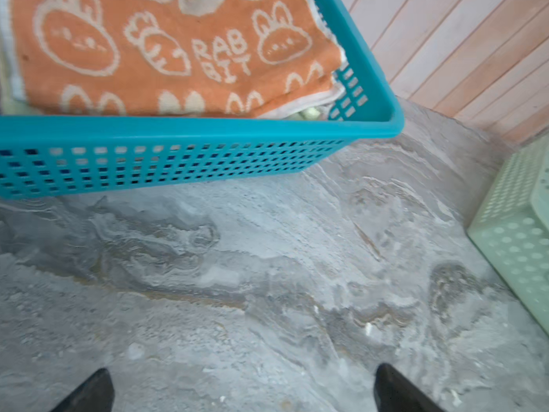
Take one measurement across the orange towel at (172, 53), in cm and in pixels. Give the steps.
Real size ≈ 24.3 cm
Edges: (5, 53), (343, 53)
Size in the image = 343 - 5 = 338 px
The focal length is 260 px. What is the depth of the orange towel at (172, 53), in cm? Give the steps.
Distance = focal length * real size / size in the image = 260 * 24.3 / 338 = 18.7 cm
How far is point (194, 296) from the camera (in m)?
0.211
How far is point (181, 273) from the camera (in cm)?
21.4
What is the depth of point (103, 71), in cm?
18.2
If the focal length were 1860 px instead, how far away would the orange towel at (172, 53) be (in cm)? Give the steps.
Distance = focal length * real size / size in the image = 1860 * 24.3 / 338 = 133.7 cm
